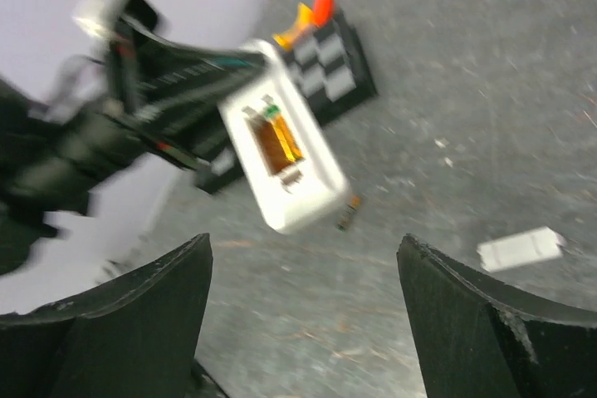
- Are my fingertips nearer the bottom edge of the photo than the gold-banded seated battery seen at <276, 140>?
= yep
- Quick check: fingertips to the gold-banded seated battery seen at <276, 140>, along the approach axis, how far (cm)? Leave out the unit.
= 7
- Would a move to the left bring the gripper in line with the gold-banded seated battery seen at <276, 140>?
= yep
